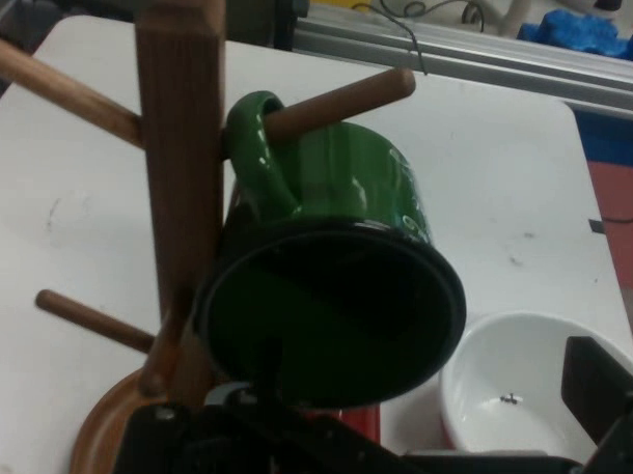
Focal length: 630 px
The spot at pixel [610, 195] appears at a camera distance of 121.7 cm.
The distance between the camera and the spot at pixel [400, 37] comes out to 90.1 cm.
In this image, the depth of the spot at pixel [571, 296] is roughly 55.1 cm.
